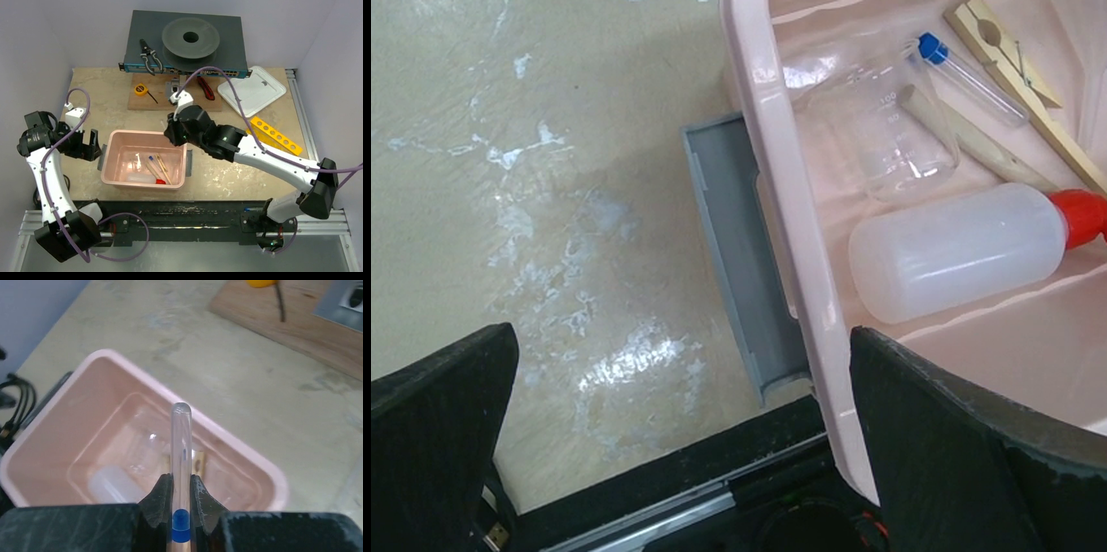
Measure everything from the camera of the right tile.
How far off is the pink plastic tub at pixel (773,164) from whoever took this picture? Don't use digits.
One hundred seventy-four millimetres.
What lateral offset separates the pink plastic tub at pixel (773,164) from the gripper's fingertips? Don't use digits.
Twenty-seven millimetres right.
